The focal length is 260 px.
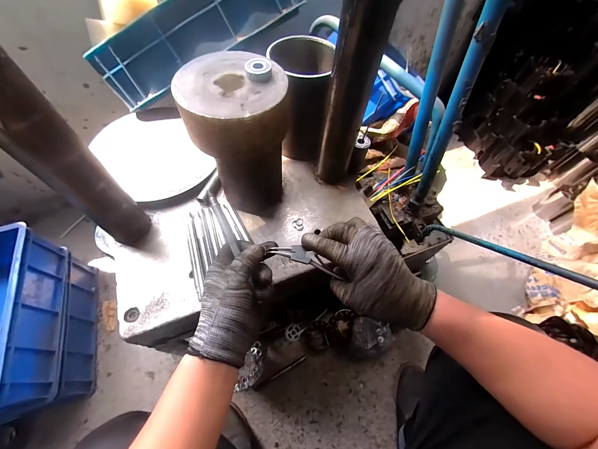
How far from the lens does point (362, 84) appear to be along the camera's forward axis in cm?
36.5

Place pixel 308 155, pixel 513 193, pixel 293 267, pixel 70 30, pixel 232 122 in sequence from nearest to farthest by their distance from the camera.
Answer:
pixel 232 122 < pixel 293 267 < pixel 308 155 < pixel 70 30 < pixel 513 193

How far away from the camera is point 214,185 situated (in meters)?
0.499

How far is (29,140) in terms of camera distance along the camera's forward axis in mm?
266

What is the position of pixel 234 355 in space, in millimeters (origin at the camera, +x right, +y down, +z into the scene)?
(-72, 145, 285)

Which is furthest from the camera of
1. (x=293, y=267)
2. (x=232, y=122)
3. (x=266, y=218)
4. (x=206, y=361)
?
(x=266, y=218)

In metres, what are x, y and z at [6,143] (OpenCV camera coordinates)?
(-0.291, -0.081, 0.256)

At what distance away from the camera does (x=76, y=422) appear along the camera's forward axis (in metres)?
0.660

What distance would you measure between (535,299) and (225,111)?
92.3 centimetres

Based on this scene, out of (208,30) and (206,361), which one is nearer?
(206,361)

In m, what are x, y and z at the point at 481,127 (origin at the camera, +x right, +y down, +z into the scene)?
(0.837, -0.443, 1.180)

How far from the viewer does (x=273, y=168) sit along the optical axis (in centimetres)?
43.2

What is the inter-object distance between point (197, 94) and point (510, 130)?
1.260 meters

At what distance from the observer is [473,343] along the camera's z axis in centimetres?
30.5

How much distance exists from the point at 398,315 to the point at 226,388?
209 millimetres

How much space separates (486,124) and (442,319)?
1203mm

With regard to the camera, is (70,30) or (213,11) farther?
(70,30)

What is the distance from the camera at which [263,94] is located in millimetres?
321

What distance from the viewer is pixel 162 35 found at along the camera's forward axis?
49.0 centimetres

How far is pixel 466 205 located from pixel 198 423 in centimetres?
143.0

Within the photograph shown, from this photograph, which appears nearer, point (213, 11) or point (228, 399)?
point (228, 399)

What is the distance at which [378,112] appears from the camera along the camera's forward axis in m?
0.703

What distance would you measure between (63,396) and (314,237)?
0.762 meters
